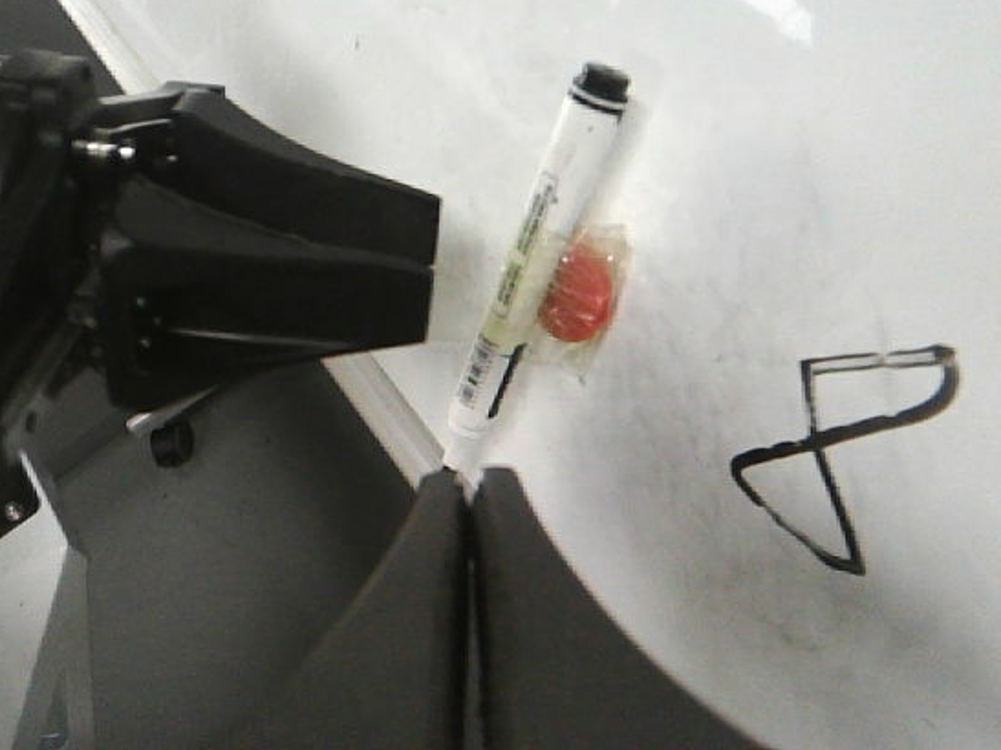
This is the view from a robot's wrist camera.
Does the width of the marker pen exceed 0.03 m? True or false?
False
